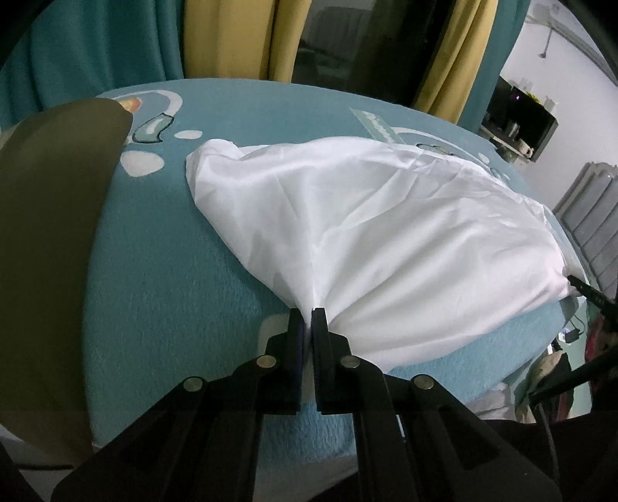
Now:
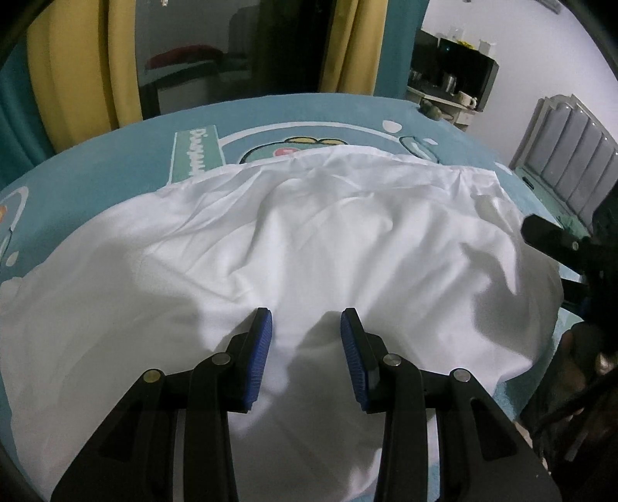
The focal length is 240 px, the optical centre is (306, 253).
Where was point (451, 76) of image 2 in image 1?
[515, 124]
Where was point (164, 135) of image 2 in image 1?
[337, 105]
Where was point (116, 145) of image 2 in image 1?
[291, 94]
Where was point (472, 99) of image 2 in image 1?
[529, 149]
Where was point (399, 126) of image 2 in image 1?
[488, 160]
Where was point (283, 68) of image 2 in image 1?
[382, 80]
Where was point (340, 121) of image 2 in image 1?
[456, 144]
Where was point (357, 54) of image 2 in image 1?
[452, 89]
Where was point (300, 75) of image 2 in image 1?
[396, 91]
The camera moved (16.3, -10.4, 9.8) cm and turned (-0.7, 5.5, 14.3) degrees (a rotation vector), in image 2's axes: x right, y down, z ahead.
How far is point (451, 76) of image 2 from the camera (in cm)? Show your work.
Match in image 1: (515, 124)
Lens distortion: too large to triangulate
Depth by eye ≈ 98.2 cm
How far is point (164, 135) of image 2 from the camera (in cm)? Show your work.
Match in image 1: (337, 105)
Lens distortion: too large to triangulate
Depth by eye ≈ 26.9 cm
